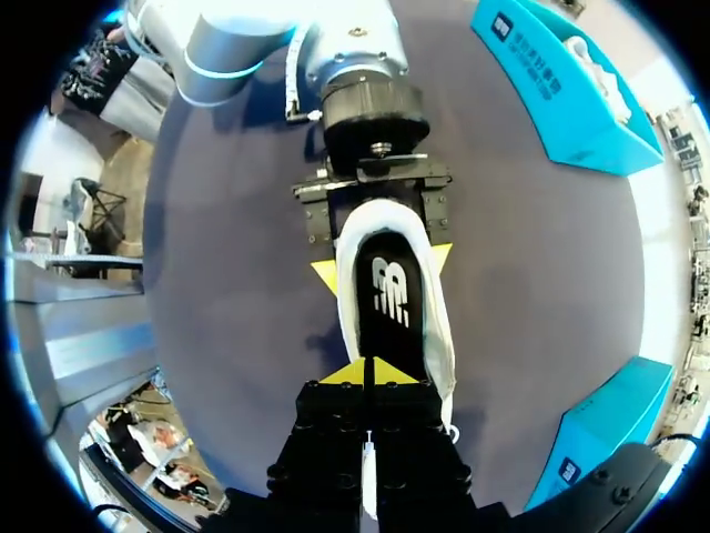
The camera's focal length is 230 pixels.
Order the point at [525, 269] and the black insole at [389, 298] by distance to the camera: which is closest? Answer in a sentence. The black insole at [389, 298] is closer.
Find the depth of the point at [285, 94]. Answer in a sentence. It's 9.4 inches away.
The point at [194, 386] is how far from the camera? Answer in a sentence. It's 9.3 inches away.
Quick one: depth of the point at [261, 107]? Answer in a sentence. It's roughly 9.4 inches from the lens.
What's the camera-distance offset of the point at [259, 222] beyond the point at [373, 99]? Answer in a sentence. The point at [259, 222] sits 5.5 inches further back.
